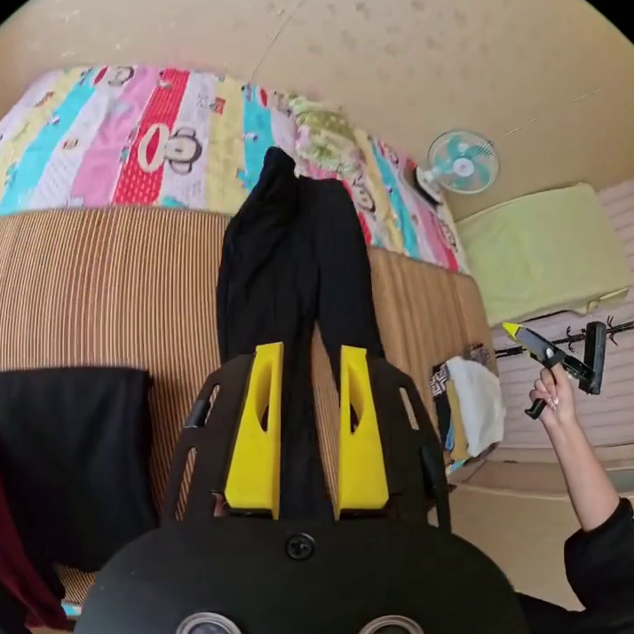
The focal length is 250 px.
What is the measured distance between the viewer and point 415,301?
848 millimetres

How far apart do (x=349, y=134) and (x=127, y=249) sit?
37.57 inches

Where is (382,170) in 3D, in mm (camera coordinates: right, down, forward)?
(309, -713, 1081)

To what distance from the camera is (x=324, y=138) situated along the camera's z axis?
83.4cm

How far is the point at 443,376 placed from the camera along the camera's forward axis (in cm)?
74.8

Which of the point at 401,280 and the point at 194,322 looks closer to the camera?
the point at 194,322

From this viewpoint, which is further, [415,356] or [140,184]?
[415,356]

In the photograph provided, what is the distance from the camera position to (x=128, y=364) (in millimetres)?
347

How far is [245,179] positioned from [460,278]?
104.8 cm

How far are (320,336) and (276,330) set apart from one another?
120mm

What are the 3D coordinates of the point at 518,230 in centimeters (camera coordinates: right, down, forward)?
(166.4, -78.4, 164.0)

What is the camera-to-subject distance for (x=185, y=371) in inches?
15.72

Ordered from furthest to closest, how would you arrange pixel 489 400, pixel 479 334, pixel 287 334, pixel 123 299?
pixel 479 334
pixel 489 400
pixel 287 334
pixel 123 299

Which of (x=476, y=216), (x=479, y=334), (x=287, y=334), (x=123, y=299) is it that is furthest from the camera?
(x=476, y=216)

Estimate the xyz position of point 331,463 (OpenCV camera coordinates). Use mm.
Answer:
(34, 320, 488)

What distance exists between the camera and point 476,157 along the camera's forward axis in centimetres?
96.5

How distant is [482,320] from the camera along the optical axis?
114.9cm

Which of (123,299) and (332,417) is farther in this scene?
(332,417)

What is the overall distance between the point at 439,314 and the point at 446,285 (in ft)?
0.616

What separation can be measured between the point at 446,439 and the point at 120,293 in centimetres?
95.0

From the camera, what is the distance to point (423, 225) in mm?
1105

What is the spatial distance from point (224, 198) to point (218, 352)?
37.9cm

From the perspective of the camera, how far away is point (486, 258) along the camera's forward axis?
6.096 ft
